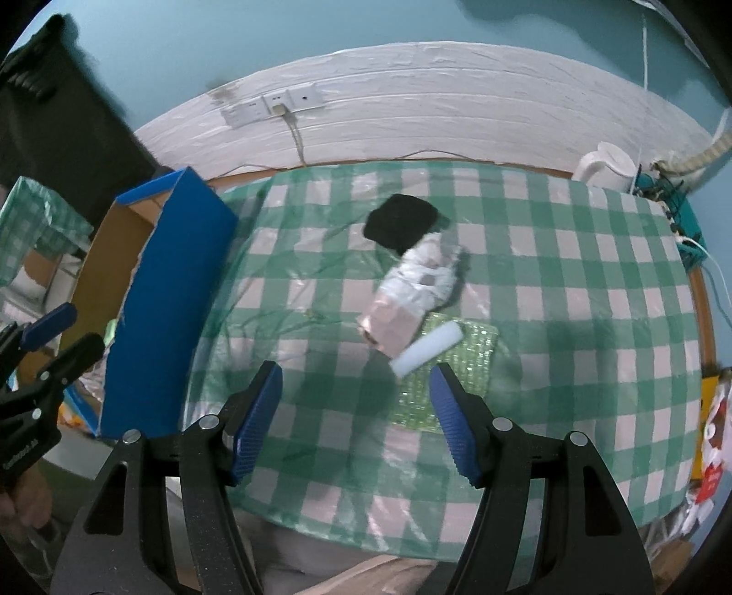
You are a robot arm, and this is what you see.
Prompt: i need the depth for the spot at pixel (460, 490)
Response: 0.182 meters

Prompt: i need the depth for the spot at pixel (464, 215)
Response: 0.288 meters

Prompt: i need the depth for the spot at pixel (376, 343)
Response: 0.248 meters

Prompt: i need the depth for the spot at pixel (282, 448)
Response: 0.231 meters

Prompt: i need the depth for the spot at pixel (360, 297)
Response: 0.284 meters

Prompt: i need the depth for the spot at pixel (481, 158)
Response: 0.719 meters

